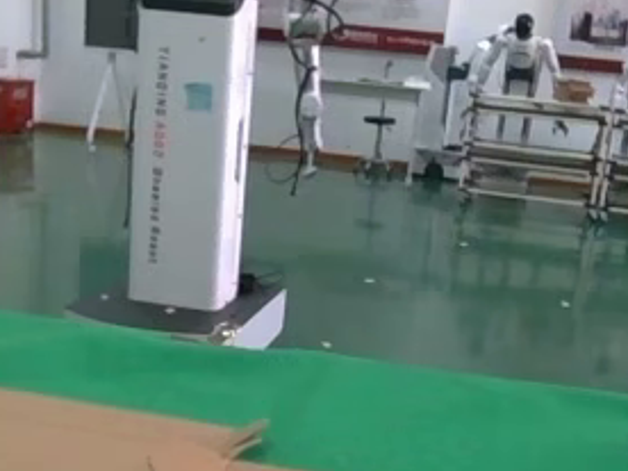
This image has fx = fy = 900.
[request] For this image, determine the depth of the spot at (356, 235).
A. 5.2 meters B. 9.2 meters
[reply] A.
[request] Where along the depth axis is the spot at (415, 269), counting from the camera?
A. 8.8 meters B. 2.4 meters C. 4.6 meters D. 1.2 meters
[reply] C.
[request] closest to cam between the spot at (442, 176) and the spot at (189, 201)?
A. the spot at (189, 201) B. the spot at (442, 176)
[reply] A.
[request] Range to the spot at (601, 189)?
A. 6.4 meters B. 3.4 meters
[reply] A.
[request] What's the distance from my viewpoint to the spot at (435, 458)?
A. 1.2 meters B. 0.6 meters
[reply] B.
